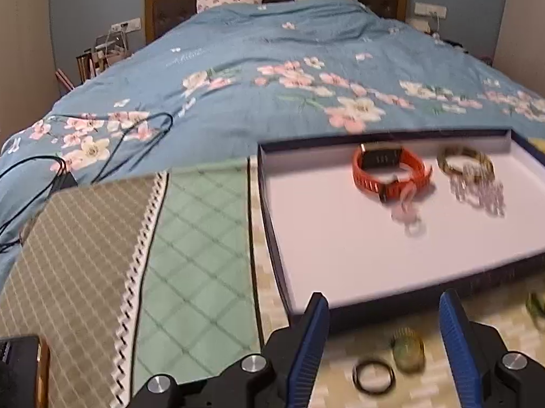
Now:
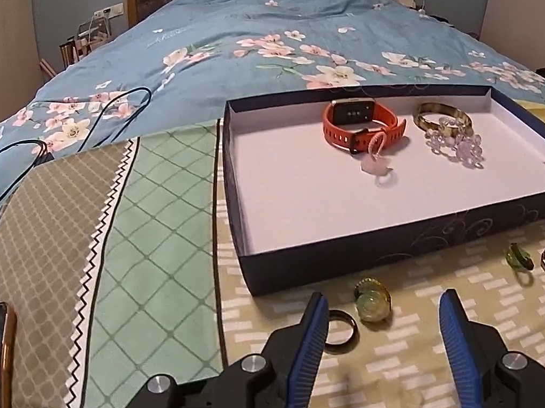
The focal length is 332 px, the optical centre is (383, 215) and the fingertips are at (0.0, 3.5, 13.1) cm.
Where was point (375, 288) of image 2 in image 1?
[410, 337]
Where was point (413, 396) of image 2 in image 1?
out of view
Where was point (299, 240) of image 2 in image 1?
[341, 294]
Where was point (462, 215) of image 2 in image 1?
[488, 270]
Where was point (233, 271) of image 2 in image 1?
[276, 319]
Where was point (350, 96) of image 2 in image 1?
[377, 140]
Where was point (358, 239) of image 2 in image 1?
[393, 292]
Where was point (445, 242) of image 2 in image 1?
[471, 291]
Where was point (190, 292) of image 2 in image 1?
[234, 339]
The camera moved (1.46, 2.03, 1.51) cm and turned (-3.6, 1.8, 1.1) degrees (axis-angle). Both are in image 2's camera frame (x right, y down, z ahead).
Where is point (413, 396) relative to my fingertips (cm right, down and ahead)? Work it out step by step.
Match in image 1: out of view, so can't triangulate
Depth by eye ≈ 13.3 cm
Right of the camera ≈ 1.3 cm
Down from the camera ≈ 8.2 cm
From the fingertips = (right, down, depth) − fingertips = (1.3, 8.2, 13.3) − (0.0, 3.5, 13.1) = (1.3, 4.7, 0.2) cm
If I closed now, would that point be between the fingertips? no
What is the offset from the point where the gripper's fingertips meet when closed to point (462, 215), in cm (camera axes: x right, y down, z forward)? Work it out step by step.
Match in image 1: (488, 270)
Lens distortion: too large to triangulate
Depth by eye ≈ 18.4 cm
Right of the camera = (x − centre x) × depth / focal length = (462 − 383) × 18.4 / 332 = 4.4 cm
Down from the camera = (y − centre y) × depth / focal length = (215 − 215) × 18.4 / 332 = 0.0 cm
From the fingertips = (right, down, depth) − fingertips = (4.4, 0.0, 18.4) − (0.0, 3.5, 13.1) = (4.4, -3.5, 5.3) cm
If I closed now, would that point be between the fingertips? no
